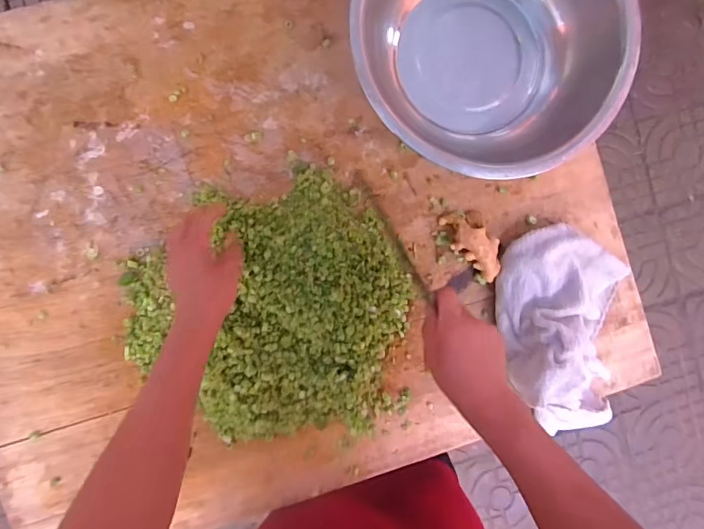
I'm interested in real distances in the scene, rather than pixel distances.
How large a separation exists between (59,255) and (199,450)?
323mm

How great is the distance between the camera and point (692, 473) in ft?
4.45

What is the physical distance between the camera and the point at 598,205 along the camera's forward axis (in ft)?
2.23

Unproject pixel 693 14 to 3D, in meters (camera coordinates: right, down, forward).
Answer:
(0.959, -0.702, 1.246)

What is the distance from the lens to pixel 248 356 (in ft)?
1.93

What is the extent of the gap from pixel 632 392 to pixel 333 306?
1.15 meters

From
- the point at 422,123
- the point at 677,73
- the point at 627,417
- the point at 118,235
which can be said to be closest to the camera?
the point at 422,123

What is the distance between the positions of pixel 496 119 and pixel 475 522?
23.41 inches

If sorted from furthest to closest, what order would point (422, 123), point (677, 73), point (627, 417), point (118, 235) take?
point (627, 417), point (677, 73), point (118, 235), point (422, 123)

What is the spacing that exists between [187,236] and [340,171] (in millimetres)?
236

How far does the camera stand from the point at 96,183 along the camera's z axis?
606 mm

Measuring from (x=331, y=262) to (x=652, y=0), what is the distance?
132.2 cm

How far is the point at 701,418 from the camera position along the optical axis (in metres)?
1.36

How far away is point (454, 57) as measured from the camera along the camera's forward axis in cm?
67.3

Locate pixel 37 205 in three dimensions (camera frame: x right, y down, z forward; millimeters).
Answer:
(-413, -79, 602)

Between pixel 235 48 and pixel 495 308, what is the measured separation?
20.12 inches

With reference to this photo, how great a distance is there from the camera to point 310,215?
0.60m

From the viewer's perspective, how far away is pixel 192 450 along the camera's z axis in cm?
65.6

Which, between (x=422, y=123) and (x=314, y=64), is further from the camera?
(x=314, y=64)

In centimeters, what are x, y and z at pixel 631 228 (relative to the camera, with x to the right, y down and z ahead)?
(78.5, -10.5, 128.9)

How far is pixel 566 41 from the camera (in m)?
0.59

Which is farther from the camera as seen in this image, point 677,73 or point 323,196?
point 677,73

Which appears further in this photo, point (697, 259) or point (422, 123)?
point (697, 259)
